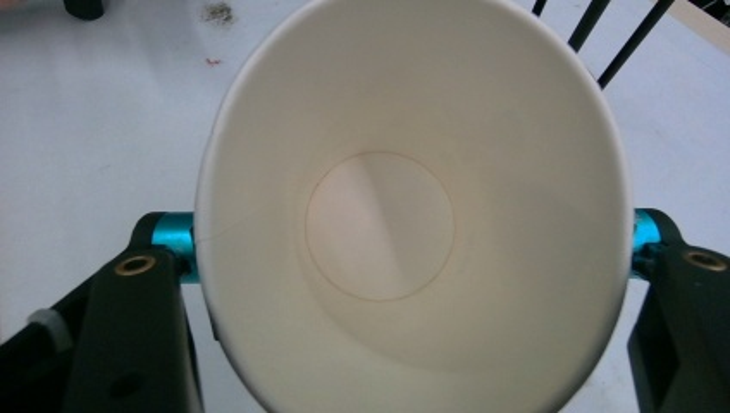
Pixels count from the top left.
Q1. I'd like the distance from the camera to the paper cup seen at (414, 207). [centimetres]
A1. I'd estimate 11.3 cm.

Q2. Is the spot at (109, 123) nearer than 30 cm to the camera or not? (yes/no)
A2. yes

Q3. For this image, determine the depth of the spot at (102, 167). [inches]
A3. Looks like 8.7 in.

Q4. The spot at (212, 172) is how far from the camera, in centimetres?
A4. Looks like 7.3 cm.

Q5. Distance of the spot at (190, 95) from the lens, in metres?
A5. Depth: 0.249 m.

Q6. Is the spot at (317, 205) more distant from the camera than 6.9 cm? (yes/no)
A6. yes

